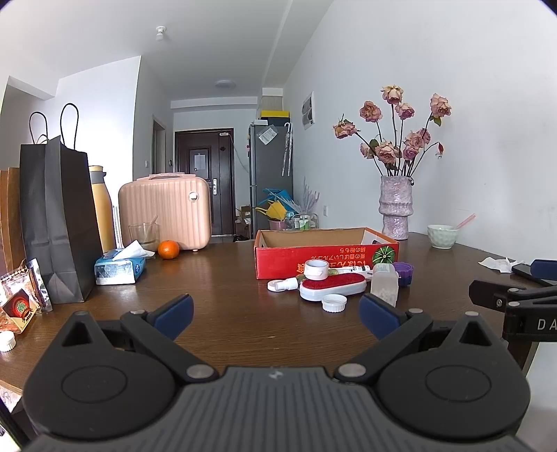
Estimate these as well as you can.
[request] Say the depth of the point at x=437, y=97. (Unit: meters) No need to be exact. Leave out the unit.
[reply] 0.7
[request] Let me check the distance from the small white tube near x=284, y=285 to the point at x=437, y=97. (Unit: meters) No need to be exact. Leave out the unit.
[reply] 0.8
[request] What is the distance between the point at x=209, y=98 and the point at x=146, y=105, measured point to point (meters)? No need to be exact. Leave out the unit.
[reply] 1.7
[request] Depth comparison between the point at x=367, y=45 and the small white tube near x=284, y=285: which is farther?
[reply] point at x=367, y=45
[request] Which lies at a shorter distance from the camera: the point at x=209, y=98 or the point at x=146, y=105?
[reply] point at x=146, y=105
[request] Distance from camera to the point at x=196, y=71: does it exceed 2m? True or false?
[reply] true
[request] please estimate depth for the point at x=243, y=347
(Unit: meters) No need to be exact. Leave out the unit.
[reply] 0.3
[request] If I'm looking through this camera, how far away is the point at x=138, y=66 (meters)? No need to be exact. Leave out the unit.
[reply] 2.4
